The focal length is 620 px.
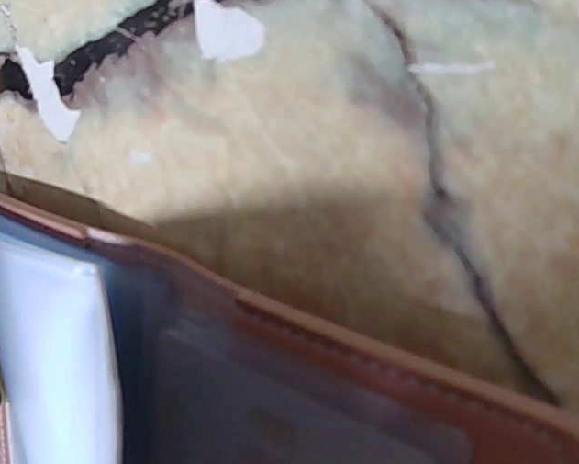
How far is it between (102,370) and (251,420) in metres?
0.038

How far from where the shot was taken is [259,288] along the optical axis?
101 mm

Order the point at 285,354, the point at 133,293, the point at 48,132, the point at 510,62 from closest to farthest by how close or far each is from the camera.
the point at 510,62 < the point at 285,354 < the point at 133,293 < the point at 48,132

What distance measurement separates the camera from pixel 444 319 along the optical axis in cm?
8.1

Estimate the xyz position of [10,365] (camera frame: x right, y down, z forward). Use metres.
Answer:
(-0.071, 0.035, 0.144)

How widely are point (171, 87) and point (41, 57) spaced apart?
0.151 ft

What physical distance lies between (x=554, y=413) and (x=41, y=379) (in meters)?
0.112

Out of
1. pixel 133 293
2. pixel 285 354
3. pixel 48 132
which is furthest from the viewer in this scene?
pixel 48 132

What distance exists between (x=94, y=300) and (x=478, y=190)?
0.250ft

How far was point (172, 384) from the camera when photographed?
0.351 ft

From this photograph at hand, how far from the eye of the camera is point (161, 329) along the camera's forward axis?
0.108 meters

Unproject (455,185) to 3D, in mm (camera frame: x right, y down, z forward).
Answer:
(22, -6, 77)

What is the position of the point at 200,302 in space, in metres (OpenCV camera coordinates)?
(-0.015, 0.012, 0.105)

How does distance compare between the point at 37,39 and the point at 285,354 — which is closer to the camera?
the point at 285,354

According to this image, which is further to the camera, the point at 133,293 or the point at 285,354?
the point at 133,293

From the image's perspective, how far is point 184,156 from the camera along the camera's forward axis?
4.23 inches

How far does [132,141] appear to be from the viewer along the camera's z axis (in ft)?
0.379

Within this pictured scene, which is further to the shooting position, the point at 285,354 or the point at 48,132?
the point at 48,132

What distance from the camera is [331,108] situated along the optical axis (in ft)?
0.286

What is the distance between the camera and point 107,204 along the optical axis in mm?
124

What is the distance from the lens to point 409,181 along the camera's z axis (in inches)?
3.21
